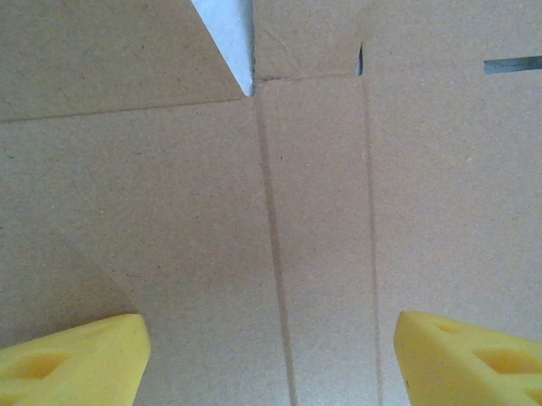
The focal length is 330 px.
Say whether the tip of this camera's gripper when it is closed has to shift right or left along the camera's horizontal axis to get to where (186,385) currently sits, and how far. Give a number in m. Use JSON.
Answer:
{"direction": "left", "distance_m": 0.025}

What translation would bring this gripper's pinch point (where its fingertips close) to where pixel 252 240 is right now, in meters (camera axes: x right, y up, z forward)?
(-0.005, 0.024, 0.009)

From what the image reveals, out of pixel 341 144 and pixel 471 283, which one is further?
pixel 471 283

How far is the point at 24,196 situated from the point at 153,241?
32 mm

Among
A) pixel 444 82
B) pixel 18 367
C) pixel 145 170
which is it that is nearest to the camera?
pixel 18 367

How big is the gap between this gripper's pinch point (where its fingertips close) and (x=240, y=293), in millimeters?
16

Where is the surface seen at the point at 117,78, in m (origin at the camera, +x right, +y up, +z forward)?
(-0.037, 0.031, 0.081)

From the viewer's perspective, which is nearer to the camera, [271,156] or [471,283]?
[271,156]

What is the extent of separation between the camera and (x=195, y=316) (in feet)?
0.325

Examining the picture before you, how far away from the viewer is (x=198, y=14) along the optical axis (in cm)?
8.5

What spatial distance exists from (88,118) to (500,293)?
0.177m

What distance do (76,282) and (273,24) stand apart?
0.087m

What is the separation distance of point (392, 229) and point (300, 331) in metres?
0.049

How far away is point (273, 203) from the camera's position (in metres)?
0.102

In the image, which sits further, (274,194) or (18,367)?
(274,194)

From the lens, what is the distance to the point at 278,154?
100 mm

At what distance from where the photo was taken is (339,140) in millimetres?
106

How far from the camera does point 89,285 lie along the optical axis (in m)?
0.084

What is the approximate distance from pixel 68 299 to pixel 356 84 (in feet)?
0.335

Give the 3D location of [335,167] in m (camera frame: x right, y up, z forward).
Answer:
(0.022, 0.012, 0.107)

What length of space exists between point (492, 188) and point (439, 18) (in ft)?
0.231

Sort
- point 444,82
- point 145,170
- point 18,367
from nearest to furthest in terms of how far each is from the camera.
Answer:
point 18,367
point 145,170
point 444,82

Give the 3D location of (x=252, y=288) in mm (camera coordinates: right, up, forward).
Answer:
(-4, -27, 105)

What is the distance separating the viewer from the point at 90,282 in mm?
84

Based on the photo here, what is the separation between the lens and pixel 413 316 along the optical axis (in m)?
0.084

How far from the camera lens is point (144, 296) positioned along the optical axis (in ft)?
0.298

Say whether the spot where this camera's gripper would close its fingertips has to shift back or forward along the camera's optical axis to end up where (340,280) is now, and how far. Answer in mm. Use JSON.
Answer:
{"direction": "forward", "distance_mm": 24}
